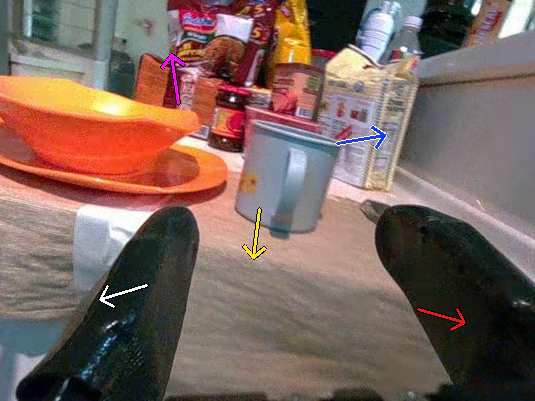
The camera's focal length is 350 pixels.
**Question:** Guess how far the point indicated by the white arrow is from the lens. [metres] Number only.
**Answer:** 0.061

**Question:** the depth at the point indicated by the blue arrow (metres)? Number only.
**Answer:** 0.534

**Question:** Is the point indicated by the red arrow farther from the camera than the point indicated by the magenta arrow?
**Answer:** No.

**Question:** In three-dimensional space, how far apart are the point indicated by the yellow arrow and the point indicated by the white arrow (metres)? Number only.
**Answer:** 0.177

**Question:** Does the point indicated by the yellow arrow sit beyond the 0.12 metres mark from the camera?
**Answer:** Yes.

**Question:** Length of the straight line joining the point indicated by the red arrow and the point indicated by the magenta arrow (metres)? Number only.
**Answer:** 0.651

